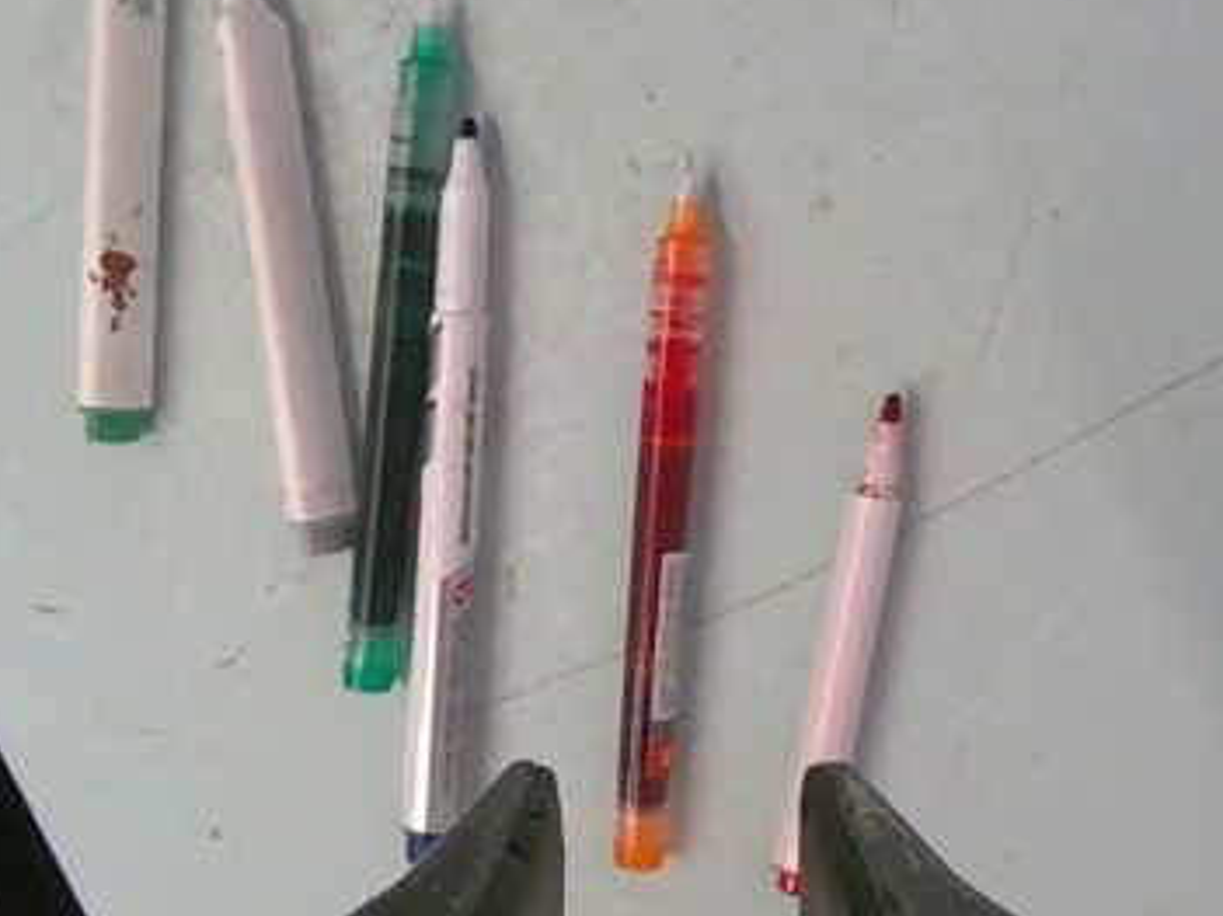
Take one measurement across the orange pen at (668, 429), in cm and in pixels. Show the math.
Physical span: about 12.0 cm
Edge pixels: (640, 872), (684, 177)
Span in pixels = sqrt((684 - 640)^2 + (872 - 177)^2) = 696 px
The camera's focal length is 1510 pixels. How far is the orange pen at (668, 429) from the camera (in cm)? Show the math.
Distance = focal length * physical span / span in pixels = 1510 * 12.0 / 696 = 26.0 cm
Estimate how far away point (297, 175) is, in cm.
26.2
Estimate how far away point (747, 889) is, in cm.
27.2
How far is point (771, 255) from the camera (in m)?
0.25
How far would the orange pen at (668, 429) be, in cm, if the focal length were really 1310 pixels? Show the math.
Distance = focal length * physical span / span in pixels = 1310 * 12.0 / 696 = 22.6 cm
